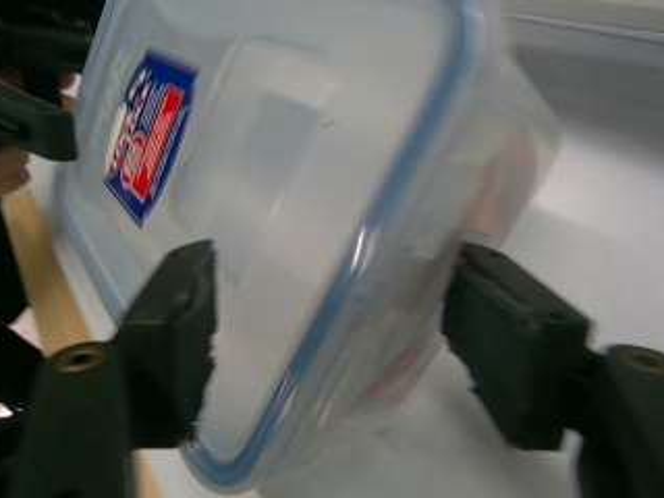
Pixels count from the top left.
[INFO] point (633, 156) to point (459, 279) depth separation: 6.7 centimetres
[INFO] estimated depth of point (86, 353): 6.4 centimetres
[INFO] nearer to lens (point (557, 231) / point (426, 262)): point (426, 262)
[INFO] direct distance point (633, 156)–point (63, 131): 21.1 centimetres
